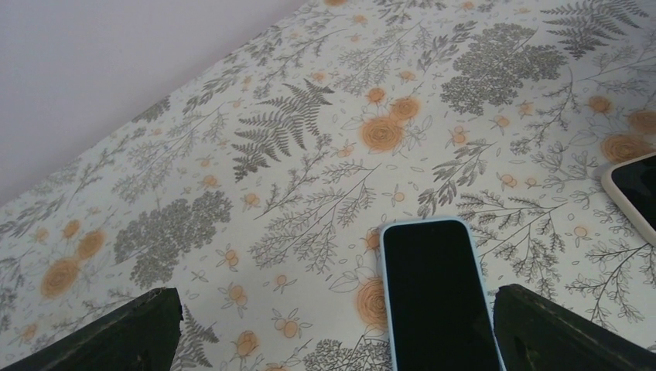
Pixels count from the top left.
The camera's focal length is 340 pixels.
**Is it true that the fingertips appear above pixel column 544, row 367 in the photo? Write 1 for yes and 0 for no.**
1

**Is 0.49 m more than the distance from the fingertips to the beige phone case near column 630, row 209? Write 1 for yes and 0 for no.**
1

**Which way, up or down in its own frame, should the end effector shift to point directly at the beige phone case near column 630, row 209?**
down

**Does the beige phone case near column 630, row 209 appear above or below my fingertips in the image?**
above

